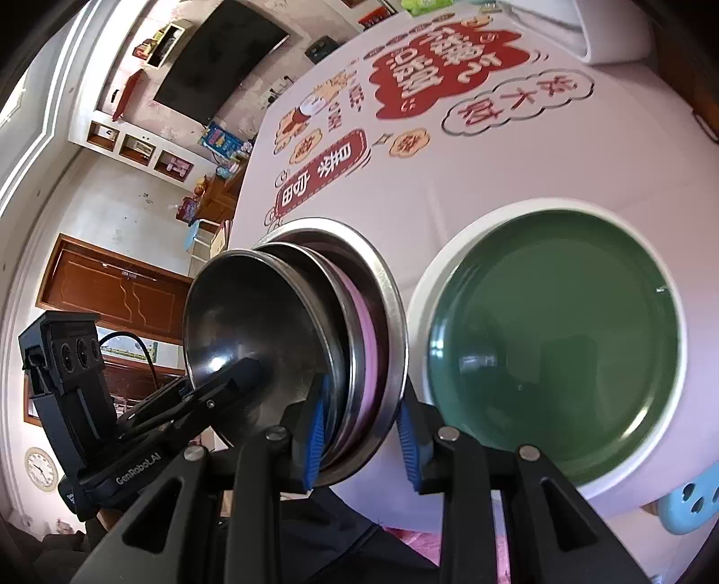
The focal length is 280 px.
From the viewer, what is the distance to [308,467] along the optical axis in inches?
2.72

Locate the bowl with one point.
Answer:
(252, 324)

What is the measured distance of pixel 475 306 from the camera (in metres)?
0.175

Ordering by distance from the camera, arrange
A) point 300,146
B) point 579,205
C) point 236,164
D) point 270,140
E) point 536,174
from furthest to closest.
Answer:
point 236,164 → point 270,140 → point 300,146 → point 536,174 → point 579,205

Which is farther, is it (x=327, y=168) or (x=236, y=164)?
(x=236, y=164)

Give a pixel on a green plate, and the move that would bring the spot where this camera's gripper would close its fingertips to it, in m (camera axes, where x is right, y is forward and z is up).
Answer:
(552, 346), offset (0.116, 0.009, 0.015)

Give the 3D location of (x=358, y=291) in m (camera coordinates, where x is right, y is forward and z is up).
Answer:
(-0.001, 0.117, 0.008)

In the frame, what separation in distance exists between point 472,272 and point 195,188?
2.847m

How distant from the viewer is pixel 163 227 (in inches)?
115.76

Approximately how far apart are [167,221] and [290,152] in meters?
3.682

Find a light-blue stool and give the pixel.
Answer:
(692,499)

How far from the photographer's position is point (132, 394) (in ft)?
7.659

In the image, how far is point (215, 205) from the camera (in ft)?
7.016

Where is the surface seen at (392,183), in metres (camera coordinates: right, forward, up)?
(0.037, 0.298, 0.150)

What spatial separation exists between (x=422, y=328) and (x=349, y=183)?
9.52 inches

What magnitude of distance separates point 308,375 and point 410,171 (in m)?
0.256

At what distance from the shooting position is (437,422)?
0.086 meters

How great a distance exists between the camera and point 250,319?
153 millimetres

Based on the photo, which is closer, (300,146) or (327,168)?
(327,168)

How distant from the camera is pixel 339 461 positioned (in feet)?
0.376
